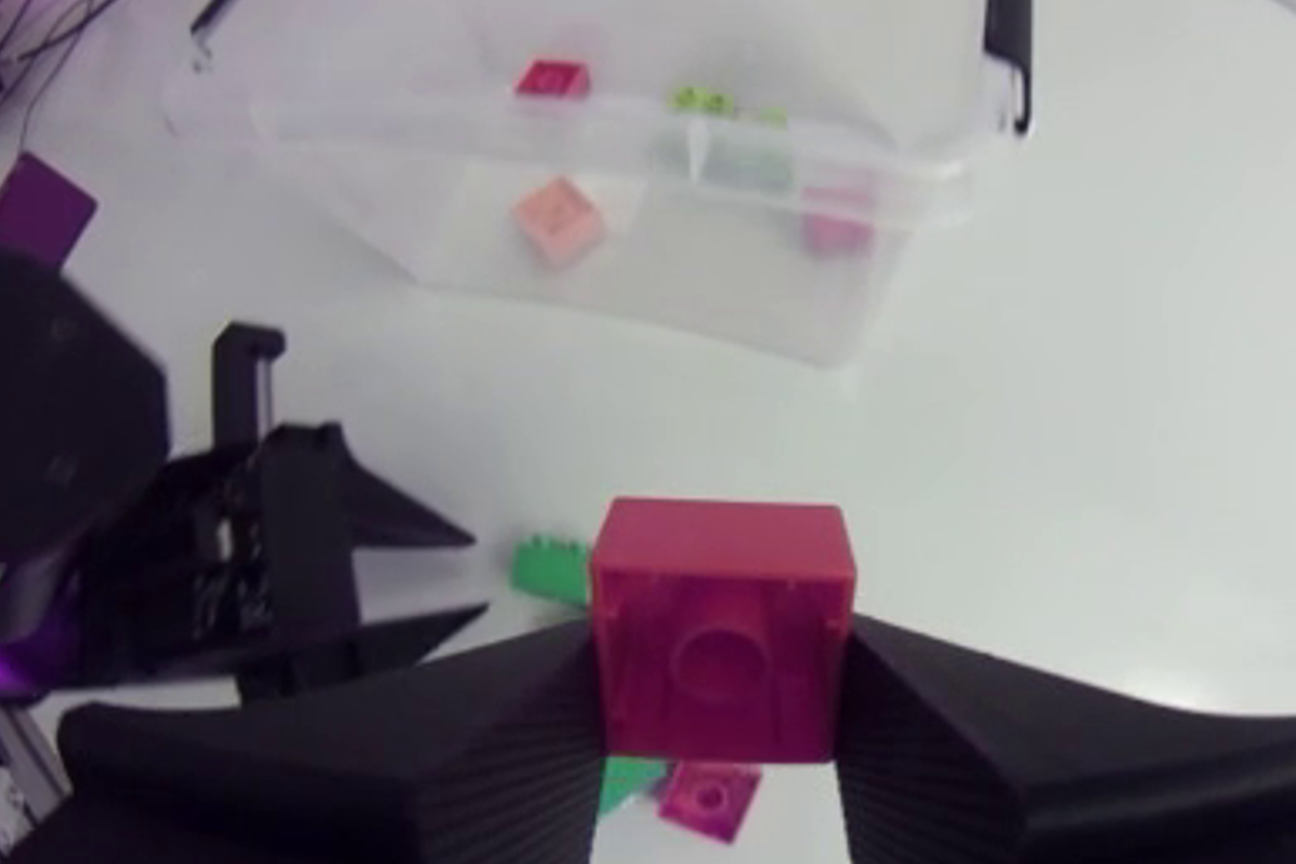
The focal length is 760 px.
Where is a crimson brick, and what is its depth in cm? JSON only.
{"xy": [725, 621], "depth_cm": 8.8}
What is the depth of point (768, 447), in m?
0.32
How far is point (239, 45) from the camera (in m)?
0.22
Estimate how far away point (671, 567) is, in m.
0.09
